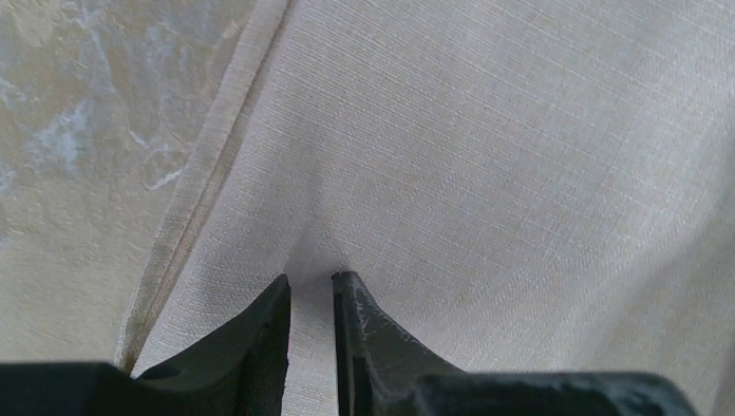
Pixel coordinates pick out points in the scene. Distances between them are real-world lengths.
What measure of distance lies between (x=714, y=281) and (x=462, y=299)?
0.085m

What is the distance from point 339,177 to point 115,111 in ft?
0.250

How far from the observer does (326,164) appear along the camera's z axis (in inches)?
5.81

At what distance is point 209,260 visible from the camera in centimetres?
15.6

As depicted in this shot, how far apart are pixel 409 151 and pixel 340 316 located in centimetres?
5.6

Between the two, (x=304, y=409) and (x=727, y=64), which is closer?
(x=727, y=64)

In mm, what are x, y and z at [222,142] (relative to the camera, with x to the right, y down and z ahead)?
(-48, -22, 146)

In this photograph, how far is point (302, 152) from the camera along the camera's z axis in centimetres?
14.7

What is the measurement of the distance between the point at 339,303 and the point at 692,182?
119mm

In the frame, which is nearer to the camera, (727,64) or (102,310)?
(727,64)

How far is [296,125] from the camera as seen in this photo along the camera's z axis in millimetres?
144

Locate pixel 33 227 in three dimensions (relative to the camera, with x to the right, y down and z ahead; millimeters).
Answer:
(-118, 7, 152)

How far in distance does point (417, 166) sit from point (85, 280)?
0.410 ft

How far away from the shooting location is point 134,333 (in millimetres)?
163

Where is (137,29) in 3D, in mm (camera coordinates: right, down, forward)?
(-72, -56, 136)

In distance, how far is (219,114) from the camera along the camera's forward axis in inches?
5.64

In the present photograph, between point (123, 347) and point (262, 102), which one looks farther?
point (123, 347)

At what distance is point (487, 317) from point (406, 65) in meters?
0.090

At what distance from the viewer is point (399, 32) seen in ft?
0.450

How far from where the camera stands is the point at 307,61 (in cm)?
13.9

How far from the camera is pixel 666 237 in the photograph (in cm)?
15.5
